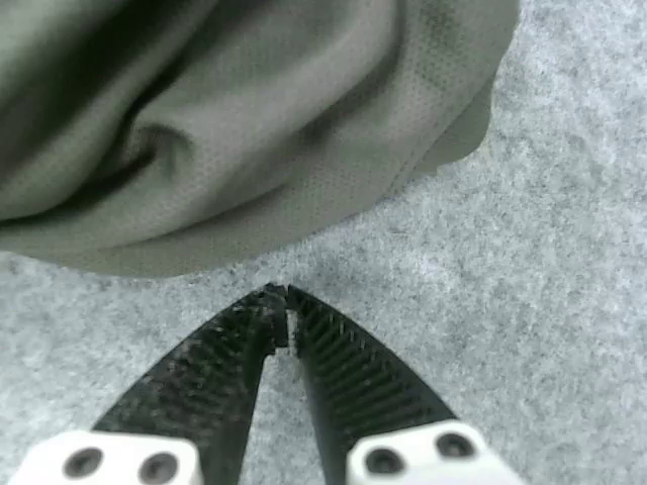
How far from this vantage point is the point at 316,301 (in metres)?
0.124

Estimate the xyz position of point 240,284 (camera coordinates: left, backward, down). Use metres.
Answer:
(0.023, -0.138, 0.015)

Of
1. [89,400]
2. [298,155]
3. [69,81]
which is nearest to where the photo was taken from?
[69,81]

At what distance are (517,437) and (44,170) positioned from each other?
0.149 m

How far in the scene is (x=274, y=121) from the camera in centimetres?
9.5

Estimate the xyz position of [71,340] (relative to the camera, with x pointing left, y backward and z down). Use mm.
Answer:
(71, -132, 30)

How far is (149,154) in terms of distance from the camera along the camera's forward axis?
0.335 ft

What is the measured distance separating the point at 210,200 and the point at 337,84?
3.7 centimetres

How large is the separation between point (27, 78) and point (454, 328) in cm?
12.7

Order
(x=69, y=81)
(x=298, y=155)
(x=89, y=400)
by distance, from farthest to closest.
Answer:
(x=89, y=400), (x=298, y=155), (x=69, y=81)

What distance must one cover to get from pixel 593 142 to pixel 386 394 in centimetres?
11.6

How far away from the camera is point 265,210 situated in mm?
120

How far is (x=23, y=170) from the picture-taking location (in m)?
0.090

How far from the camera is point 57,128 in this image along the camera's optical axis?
90mm

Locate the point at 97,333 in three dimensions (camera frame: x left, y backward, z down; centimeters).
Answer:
(6.4, -13.3, 2.9)

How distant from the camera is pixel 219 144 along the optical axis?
9.3cm

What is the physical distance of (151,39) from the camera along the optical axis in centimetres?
9.1

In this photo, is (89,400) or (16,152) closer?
(16,152)

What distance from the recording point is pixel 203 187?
96 millimetres

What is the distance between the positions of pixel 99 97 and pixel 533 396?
147 mm

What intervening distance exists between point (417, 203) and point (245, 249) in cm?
5.6

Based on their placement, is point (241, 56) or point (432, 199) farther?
point (432, 199)

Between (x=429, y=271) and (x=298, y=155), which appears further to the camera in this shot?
(x=429, y=271)
